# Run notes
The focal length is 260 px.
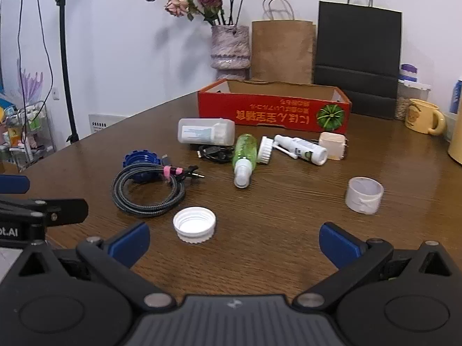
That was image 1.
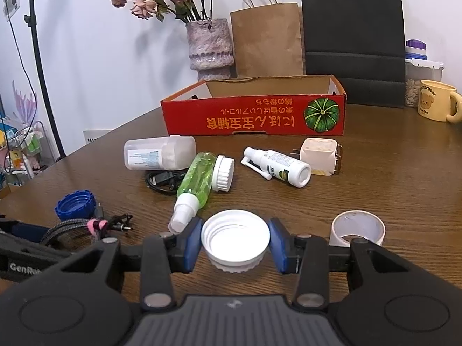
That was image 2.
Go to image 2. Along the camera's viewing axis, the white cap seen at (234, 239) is 13.1 centimeters out.
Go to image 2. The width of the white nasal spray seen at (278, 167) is 2.9 centimeters.
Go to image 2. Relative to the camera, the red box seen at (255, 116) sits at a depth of 43.4 centimeters.
